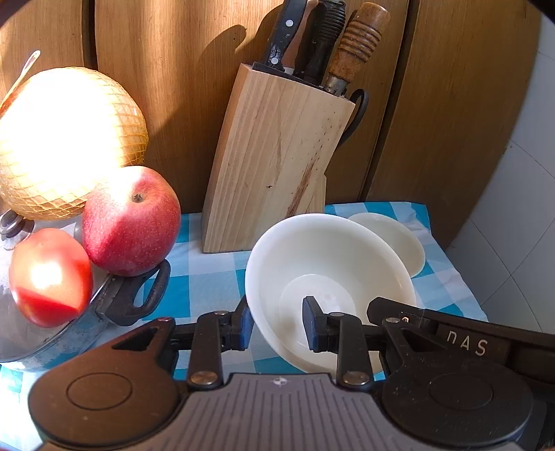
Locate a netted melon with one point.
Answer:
[65,139]

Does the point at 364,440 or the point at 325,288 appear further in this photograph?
the point at 325,288

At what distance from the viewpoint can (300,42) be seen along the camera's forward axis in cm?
21.4

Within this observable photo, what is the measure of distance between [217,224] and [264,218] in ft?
0.179

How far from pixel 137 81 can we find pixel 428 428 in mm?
339

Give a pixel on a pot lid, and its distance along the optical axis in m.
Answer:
[104,283], 0.176 m

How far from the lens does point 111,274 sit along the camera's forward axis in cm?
18.7

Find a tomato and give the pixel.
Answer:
(48, 278)

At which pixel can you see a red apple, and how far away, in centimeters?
(131, 222), 15.6 centimeters

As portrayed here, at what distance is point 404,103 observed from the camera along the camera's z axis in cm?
30.1

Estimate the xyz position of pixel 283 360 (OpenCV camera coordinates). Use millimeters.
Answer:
(3, 116, 233)

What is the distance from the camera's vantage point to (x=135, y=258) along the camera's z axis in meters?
0.166

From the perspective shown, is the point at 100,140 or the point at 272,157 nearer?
the point at 100,140

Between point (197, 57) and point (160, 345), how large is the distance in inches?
10.90

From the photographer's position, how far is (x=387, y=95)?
298 millimetres

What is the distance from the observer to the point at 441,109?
0.314 m

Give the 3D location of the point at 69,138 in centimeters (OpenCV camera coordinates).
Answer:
(-15.5, -7.6, 13.1)

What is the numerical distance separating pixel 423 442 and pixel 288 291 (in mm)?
140

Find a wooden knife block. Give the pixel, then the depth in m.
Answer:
(273, 163), 0.254 m

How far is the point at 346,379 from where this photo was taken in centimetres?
5.9

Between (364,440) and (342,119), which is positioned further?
(342,119)

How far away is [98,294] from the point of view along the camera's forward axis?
17.0 cm
